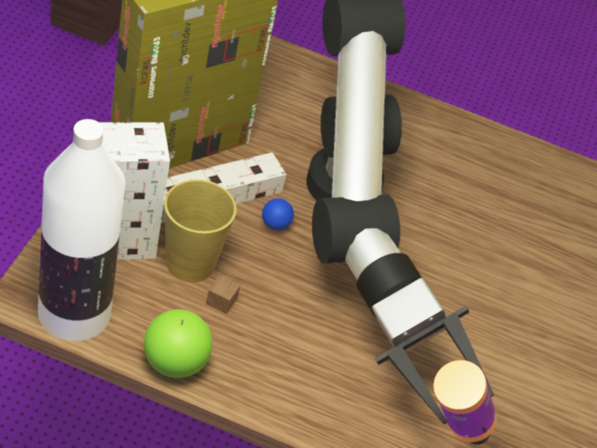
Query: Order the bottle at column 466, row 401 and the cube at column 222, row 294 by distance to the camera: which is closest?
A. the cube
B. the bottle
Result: B
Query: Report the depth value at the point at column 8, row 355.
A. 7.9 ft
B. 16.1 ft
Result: A
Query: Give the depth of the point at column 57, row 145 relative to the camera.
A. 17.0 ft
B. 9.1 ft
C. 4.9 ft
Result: B
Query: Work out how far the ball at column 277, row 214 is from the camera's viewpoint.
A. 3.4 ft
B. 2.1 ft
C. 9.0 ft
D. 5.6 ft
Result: D
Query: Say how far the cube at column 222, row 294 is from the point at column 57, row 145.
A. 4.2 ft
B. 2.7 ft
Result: A
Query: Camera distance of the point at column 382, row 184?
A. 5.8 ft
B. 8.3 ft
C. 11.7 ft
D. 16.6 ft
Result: A
